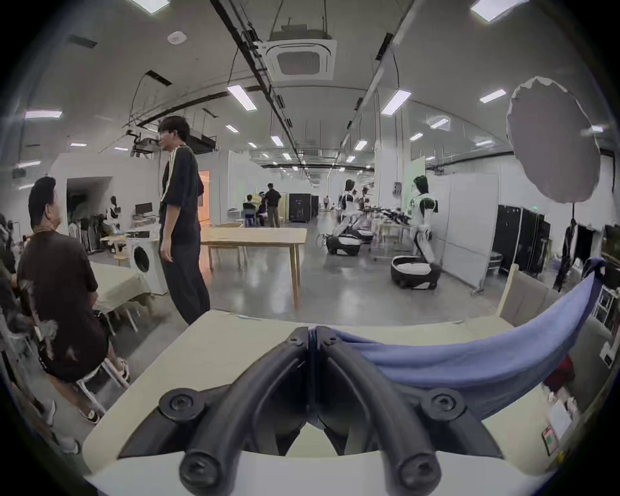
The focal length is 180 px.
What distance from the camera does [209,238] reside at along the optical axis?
165.1 cm

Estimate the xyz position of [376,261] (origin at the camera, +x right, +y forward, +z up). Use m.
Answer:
(1.275, 3.390, -0.244)

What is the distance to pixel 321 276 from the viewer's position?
2.702 meters

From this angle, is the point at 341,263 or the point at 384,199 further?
the point at 384,199

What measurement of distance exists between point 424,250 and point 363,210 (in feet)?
5.210

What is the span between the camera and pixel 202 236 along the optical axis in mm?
1781

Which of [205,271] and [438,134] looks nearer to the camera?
[205,271]

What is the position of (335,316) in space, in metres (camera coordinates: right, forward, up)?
(0.244, 1.715, -0.671)

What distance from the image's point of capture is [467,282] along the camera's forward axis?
215.3 centimetres

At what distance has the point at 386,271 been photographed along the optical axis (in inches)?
113.82

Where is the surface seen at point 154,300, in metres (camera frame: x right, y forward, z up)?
(-1.919, 1.670, -0.634)

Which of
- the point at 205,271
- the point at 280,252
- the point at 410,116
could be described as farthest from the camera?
the point at 410,116

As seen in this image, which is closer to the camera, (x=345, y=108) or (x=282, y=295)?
(x=282, y=295)

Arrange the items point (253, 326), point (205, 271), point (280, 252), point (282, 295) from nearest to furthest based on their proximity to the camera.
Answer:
point (253, 326) → point (282, 295) → point (205, 271) → point (280, 252)

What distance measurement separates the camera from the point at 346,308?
1854mm

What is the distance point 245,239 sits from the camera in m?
1.612

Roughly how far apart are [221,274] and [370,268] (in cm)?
246.2

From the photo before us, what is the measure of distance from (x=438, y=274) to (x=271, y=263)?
2.683 metres

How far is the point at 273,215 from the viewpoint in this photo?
18.970 feet

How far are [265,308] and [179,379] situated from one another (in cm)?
136.5

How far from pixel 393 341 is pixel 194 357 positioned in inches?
36.71

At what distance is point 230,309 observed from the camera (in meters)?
1.762

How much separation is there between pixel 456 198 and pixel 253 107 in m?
4.583
